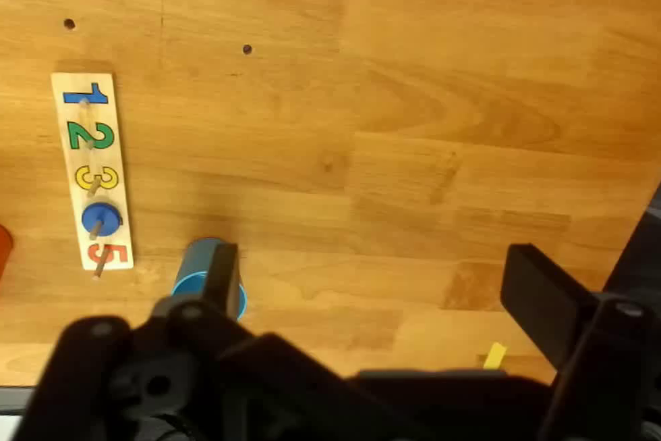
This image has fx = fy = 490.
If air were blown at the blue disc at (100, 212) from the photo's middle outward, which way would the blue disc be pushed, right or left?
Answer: Left.
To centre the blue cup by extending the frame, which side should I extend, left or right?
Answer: Left.
